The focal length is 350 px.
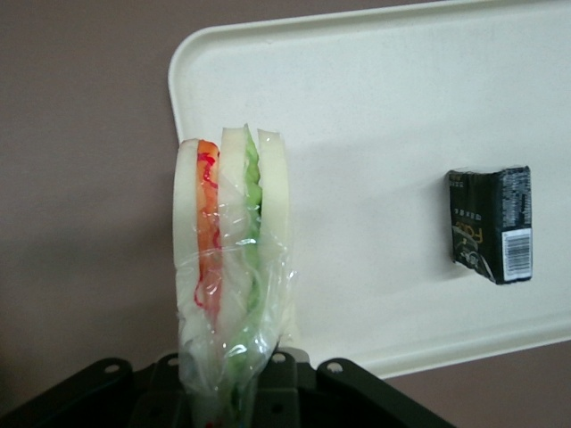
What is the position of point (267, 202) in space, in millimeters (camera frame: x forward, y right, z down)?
(126, -7, -6)

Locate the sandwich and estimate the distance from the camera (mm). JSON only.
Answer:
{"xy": [234, 259], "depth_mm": 115}

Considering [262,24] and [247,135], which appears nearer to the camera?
[247,135]

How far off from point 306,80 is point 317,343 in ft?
0.642

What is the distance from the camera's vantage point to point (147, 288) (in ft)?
0.823

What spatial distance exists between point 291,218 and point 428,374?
0.174 meters

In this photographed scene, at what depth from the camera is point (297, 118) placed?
24.3cm

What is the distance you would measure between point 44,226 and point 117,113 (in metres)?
0.093

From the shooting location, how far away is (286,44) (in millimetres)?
236

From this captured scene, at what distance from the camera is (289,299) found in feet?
0.846

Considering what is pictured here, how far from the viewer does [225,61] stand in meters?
0.234

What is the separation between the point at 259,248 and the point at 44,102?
8.10 inches

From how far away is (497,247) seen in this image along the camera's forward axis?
216 mm

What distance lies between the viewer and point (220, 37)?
231 millimetres

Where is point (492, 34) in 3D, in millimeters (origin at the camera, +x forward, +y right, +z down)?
(250, 148, -134)

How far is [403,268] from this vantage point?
267mm

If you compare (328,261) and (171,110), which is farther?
(328,261)

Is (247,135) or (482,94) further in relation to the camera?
(482,94)
